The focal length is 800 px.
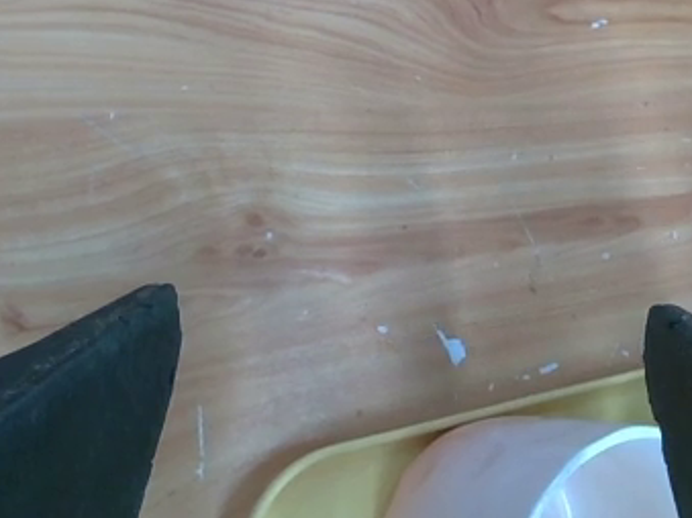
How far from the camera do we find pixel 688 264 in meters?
0.335

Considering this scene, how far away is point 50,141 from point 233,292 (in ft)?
0.240

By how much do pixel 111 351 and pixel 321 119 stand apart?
17.6 cm

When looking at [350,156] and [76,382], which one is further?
[350,156]

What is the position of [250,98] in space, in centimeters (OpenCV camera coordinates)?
(-3.3, -5.5, 27.5)

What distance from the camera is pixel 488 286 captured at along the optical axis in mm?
298

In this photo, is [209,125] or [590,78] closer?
[209,125]

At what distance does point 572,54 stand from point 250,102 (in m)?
0.143

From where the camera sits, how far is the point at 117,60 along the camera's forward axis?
0.857 feet

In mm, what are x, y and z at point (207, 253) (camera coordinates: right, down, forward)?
(-44, -2, 263)

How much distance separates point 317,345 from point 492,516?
91mm

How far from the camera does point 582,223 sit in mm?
318

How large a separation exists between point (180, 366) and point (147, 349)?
0.122m

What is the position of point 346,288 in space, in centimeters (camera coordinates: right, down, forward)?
(0.0, 1.0, 27.8)

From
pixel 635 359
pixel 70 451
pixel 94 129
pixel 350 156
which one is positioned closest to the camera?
pixel 70 451

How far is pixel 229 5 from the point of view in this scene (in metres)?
0.277

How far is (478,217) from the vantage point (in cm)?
30.1

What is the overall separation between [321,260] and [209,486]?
0.265 ft

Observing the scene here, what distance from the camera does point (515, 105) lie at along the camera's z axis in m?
0.314

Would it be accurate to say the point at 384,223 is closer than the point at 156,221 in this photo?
No

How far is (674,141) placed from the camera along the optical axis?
1.123 ft

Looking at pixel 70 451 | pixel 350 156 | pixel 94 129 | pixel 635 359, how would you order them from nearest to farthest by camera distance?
pixel 70 451, pixel 94 129, pixel 350 156, pixel 635 359

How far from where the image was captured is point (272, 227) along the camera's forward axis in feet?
0.893
